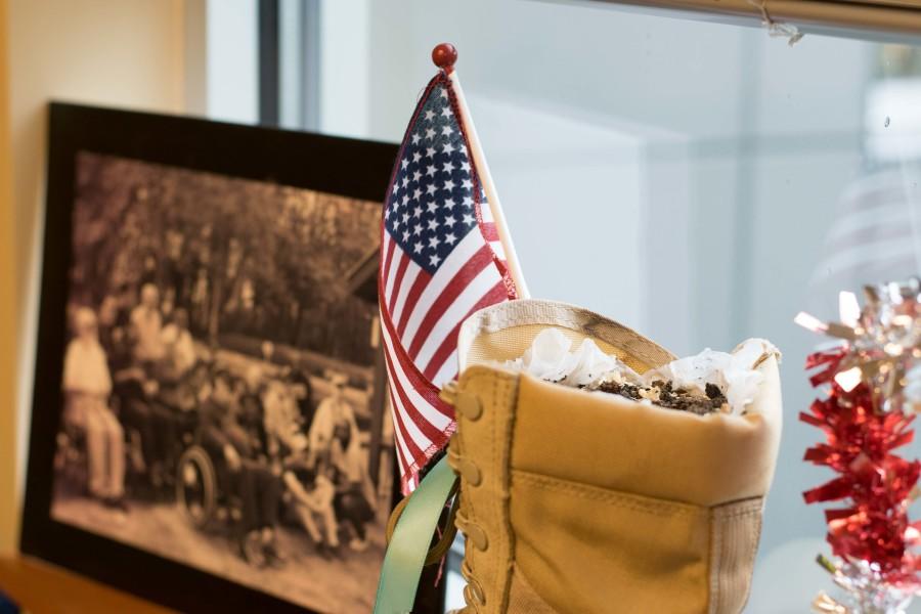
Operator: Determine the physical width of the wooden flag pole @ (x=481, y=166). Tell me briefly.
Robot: The wooden flag pole @ (x=481, y=166): about 0.5 centimetres.
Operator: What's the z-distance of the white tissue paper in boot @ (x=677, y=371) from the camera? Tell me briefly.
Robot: Roughly 71.2 centimetres from the viewpoint.
